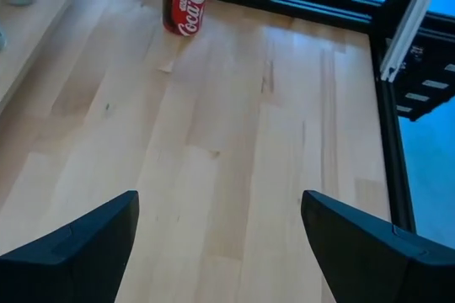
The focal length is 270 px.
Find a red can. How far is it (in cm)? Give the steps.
Location: (188, 16)
Endpoints: (163, 18), (201, 18)
Size in the image = 201 − 163 = 38 px
Physical size ≈ 6.2 cm
Depth = focal length × physical size / size in the image = 270 × 6.2 / 38 = 44.1 cm
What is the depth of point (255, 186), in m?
0.348
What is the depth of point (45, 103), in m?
0.371
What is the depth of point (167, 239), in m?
0.311
